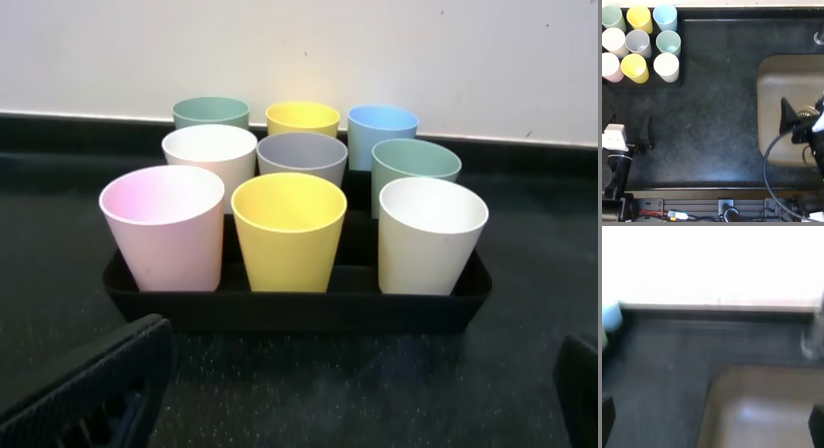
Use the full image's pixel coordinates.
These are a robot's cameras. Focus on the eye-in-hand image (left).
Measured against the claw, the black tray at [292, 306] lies left.
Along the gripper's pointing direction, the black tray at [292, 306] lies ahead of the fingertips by 15.4 centimetres.
